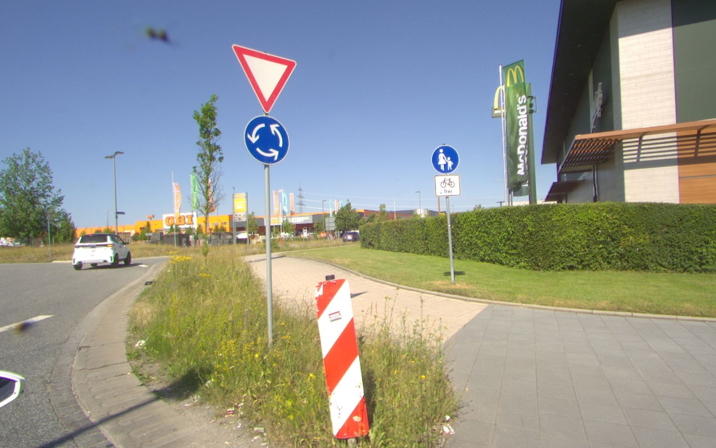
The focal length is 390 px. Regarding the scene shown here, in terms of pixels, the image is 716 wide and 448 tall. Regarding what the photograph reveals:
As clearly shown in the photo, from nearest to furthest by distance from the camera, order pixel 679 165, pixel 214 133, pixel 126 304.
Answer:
pixel 214 133 < pixel 126 304 < pixel 679 165

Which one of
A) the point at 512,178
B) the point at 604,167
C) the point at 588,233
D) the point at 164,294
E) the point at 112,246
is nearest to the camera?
the point at 164,294

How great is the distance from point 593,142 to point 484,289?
9.65 meters

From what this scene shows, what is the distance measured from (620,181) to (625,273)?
24.6 feet

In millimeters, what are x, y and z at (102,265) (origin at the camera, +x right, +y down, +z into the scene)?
(-11758, 1828, 18034)

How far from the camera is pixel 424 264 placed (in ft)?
42.7

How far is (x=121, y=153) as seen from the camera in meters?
27.1

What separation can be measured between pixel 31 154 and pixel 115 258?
3707cm

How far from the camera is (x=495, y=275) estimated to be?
9780 millimetres

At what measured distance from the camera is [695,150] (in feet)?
42.2

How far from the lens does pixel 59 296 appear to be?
871 cm

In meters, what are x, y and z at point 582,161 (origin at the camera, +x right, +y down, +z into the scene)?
(10.85, -2.87, 18.41)

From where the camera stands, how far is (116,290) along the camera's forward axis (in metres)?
9.43

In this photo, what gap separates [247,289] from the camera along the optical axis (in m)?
8.07

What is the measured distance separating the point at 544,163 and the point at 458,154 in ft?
156

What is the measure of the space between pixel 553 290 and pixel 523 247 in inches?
132

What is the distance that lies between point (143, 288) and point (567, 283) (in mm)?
9455

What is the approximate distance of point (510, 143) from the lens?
2204 cm

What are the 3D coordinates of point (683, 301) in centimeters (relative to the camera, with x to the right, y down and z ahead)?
(509, 116, 589)

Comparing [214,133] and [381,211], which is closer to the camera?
[214,133]

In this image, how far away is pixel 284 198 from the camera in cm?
7566

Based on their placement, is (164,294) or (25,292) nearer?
(164,294)
